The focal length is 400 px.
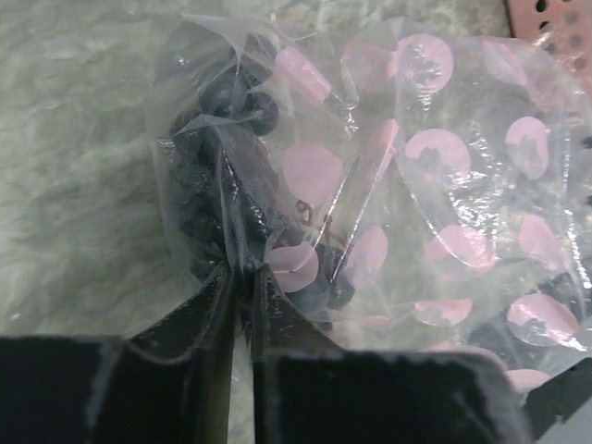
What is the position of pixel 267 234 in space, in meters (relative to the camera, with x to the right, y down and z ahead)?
(-0.010, 0.004, 0.140)

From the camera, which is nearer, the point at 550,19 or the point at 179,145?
the point at 179,145

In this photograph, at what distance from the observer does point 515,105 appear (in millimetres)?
169

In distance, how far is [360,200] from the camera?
153 mm

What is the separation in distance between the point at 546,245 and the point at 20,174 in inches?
8.03

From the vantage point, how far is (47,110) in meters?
0.14

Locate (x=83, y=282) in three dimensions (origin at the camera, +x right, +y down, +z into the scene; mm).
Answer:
(-84, 24, 150)

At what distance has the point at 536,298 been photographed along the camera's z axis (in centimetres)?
16.8

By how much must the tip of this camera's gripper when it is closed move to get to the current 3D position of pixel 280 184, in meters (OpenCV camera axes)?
(0.012, -0.032, -0.003)

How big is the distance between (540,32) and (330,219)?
0.25 metres

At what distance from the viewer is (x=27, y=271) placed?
5.48 inches

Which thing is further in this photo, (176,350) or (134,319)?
(134,319)

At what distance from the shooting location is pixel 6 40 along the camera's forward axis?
5.25 inches

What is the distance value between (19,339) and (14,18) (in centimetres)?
15.3

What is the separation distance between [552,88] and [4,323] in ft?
0.78

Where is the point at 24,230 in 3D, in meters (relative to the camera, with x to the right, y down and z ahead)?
(-0.100, 0.003, 0.138)

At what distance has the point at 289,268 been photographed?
14.3 centimetres

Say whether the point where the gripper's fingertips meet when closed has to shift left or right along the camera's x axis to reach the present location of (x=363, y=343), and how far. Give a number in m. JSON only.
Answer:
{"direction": "right", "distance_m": 0.045}

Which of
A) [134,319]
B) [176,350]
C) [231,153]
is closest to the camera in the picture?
[176,350]

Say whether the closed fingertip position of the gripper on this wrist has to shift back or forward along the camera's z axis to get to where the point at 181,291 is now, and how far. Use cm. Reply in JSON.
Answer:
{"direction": "forward", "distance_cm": 2.5}

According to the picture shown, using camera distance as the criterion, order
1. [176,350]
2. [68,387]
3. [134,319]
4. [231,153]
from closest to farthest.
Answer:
[68,387] → [176,350] → [231,153] → [134,319]

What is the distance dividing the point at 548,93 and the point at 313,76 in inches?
4.06

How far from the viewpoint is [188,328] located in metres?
0.08

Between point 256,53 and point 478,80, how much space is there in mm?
89

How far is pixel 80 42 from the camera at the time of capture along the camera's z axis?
0.15m

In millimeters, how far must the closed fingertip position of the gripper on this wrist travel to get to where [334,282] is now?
32

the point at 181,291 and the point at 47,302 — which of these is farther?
the point at 181,291
